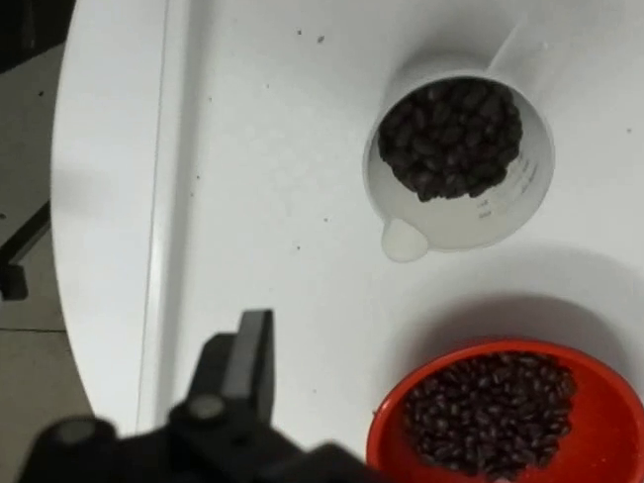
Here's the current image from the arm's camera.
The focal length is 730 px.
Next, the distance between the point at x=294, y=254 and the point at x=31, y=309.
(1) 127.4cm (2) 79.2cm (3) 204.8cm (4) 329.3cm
(1) 127.4cm
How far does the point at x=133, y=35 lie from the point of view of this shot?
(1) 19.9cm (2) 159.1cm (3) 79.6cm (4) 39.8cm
(4) 39.8cm
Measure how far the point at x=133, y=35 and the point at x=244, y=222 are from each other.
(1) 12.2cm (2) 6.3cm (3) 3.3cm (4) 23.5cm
(1) 12.2cm
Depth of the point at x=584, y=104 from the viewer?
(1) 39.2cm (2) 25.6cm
(1) 39.2cm
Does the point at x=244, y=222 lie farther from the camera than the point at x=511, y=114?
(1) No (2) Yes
(2) Yes
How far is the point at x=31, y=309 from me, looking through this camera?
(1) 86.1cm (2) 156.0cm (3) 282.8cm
(2) 156.0cm
